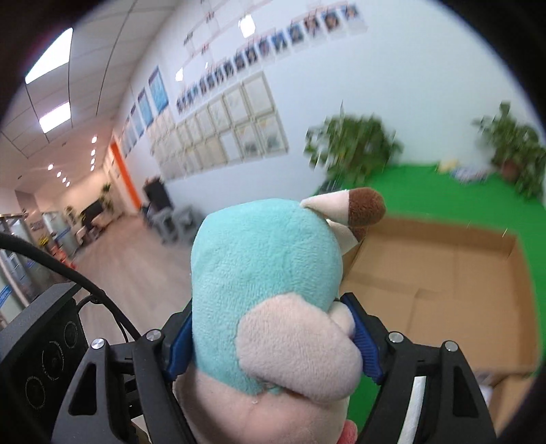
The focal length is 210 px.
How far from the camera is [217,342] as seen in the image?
70 millimetres

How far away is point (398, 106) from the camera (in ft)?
2.69

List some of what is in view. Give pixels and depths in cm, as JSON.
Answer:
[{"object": "office corridor", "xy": [113, 246], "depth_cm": 405.3}, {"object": "open cardboard box", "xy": [444, 283], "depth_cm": 33.6}, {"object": "green mat", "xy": [427, 184], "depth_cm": 72.3}]

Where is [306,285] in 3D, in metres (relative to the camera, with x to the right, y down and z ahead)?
(0.012, 0.019, 0.078)

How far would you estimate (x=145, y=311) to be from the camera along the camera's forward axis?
1.74m

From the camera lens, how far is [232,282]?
77 millimetres

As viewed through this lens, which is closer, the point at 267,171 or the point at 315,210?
the point at 315,210

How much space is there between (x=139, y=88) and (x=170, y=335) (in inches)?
140.24

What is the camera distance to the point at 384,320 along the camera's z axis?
13.12 inches

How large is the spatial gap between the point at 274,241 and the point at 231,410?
0.240ft

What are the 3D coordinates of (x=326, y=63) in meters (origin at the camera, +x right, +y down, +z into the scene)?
(0.298, -1.016, 0.895)

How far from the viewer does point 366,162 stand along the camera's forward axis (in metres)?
0.88

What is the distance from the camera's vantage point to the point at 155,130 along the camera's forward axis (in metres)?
2.39

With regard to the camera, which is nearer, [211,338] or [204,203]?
[211,338]

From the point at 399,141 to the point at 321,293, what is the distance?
123.6 centimetres

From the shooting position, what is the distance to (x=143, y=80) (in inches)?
73.77

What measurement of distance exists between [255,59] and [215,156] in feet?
3.57

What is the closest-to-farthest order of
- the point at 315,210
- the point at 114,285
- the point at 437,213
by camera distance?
the point at 315,210 → the point at 437,213 → the point at 114,285
